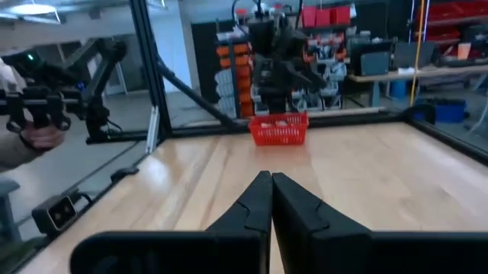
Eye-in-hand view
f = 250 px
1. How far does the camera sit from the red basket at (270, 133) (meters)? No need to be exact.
0.65 meters.
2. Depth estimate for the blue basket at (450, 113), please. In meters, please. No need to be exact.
2.62 meters.
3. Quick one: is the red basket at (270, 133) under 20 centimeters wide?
Yes.
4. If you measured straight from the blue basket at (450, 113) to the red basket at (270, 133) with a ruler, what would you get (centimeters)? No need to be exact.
289 centimeters.
